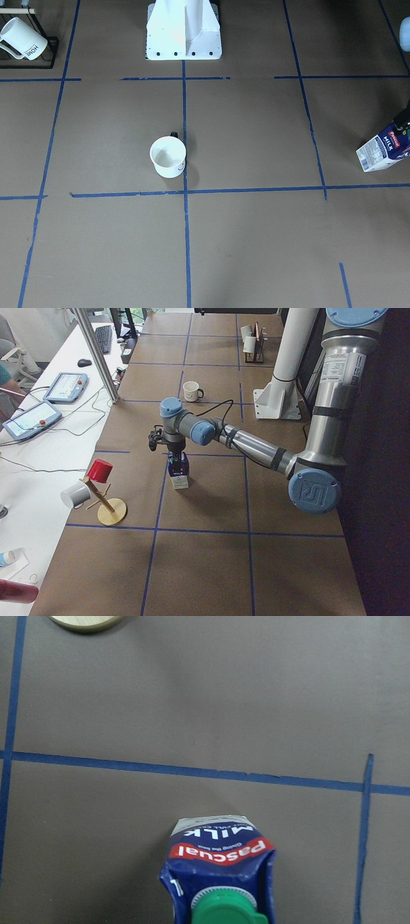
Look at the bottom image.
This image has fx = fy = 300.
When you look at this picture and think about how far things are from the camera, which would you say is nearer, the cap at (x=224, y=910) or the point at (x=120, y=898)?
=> the cap at (x=224, y=910)
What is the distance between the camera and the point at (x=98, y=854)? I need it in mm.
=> around 325 mm
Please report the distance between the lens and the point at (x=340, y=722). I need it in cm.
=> around 32.8 cm
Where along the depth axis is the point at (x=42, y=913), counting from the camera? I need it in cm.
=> around 32.3 cm
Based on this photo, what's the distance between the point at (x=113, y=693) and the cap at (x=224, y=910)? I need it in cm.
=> around 26.7 cm
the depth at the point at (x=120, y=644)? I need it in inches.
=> around 13.0 in
